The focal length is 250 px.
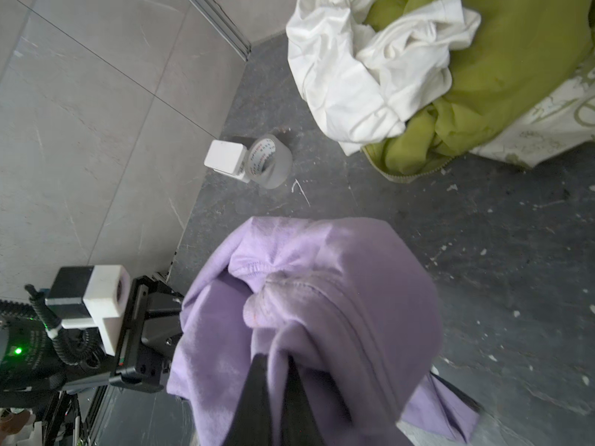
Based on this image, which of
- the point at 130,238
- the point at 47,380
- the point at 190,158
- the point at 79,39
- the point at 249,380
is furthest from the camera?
the point at 190,158

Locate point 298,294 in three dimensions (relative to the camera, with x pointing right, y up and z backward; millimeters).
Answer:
(0, -25, -94)

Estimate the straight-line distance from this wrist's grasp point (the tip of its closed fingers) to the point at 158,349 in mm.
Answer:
207

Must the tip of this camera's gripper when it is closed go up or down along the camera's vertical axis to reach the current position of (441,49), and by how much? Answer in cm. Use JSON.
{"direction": "up", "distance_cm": 21.8}

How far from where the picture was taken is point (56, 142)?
511 millimetres

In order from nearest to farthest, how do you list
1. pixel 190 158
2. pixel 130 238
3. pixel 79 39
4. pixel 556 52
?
1. pixel 556 52
2. pixel 79 39
3. pixel 130 238
4. pixel 190 158

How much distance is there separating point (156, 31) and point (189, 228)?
1.600 ft

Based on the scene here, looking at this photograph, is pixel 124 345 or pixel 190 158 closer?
pixel 124 345

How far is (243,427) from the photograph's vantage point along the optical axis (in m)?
0.060

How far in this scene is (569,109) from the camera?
28.6cm

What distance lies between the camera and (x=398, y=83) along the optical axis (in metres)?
0.293

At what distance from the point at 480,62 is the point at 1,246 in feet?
2.907

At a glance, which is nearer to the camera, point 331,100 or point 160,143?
point 331,100

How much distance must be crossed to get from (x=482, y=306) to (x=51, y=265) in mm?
824

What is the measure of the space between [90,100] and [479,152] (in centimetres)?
75.7

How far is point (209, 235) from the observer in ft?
1.987

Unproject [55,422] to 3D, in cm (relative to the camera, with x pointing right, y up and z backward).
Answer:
(-91.5, -70.8, -85.9)

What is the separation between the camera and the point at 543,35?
0.290 metres

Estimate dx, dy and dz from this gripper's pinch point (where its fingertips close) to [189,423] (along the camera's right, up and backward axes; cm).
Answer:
(-20.2, -31.6, -37.6)

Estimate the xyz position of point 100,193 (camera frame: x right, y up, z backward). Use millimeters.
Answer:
(-500, 70, -590)

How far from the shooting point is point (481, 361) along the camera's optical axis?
0.908ft

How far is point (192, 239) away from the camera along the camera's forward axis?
64.4 centimetres

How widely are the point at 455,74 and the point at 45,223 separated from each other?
0.813 m

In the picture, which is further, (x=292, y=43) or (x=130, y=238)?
(x=130, y=238)

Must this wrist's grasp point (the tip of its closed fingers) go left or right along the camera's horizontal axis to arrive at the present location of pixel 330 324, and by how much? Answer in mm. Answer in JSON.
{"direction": "right", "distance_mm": 21}

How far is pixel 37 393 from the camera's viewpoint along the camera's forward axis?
21.0 cm

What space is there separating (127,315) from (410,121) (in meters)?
0.383
